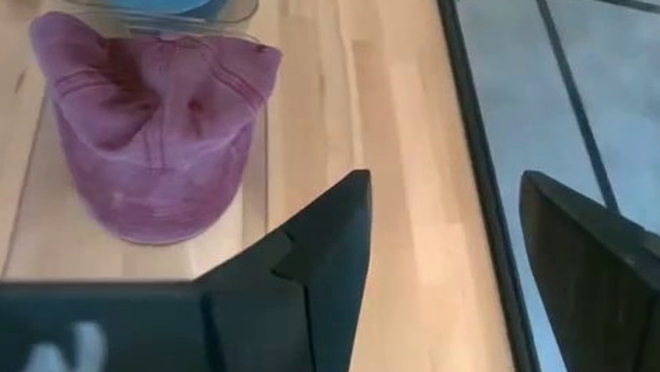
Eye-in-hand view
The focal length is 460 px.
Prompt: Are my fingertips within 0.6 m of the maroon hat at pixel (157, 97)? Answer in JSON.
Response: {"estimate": true}

